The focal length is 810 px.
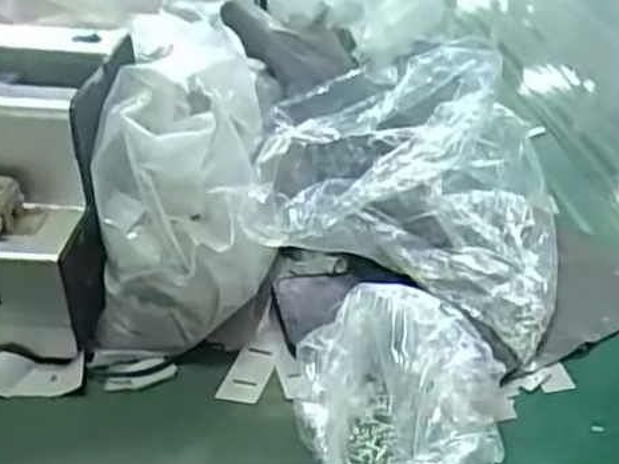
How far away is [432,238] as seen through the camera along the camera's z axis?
1.905ft

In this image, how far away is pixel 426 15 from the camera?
94.8 centimetres

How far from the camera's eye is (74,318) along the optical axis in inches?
19.91

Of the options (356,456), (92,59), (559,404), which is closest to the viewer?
(356,456)

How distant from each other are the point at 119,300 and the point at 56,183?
3.13 inches

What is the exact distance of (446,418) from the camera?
425 millimetres

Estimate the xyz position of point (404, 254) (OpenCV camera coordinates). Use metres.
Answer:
(0.067, 0.016, 0.561)

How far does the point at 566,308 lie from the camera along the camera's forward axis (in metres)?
0.56

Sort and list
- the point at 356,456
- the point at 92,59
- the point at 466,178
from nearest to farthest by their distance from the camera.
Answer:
the point at 356,456 → the point at 92,59 → the point at 466,178

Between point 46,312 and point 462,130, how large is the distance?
0.962 ft

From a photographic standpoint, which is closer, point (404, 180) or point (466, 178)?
point (404, 180)

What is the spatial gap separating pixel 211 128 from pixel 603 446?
296mm

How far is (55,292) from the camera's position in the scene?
0.48m

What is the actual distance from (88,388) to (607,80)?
838 mm

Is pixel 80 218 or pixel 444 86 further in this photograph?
pixel 444 86

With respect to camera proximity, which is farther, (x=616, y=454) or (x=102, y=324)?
(x=102, y=324)

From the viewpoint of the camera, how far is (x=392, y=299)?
46.2 centimetres

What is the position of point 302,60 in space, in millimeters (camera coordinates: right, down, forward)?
(-4, -137, 671)

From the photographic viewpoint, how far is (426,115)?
573 millimetres

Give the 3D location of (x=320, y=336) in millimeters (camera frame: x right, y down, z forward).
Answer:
(7, 63, 479)

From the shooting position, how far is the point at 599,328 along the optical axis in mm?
543

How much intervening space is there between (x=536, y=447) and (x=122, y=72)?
0.35 metres

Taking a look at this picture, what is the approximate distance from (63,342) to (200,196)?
12.1 centimetres
